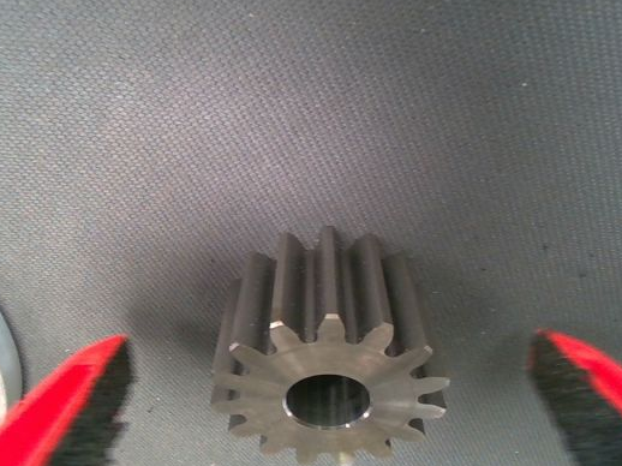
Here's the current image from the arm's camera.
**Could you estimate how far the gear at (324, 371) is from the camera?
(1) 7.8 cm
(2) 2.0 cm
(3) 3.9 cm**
(1) 7.8 cm

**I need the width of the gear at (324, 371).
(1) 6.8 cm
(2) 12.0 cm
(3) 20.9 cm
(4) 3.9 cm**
(4) 3.9 cm

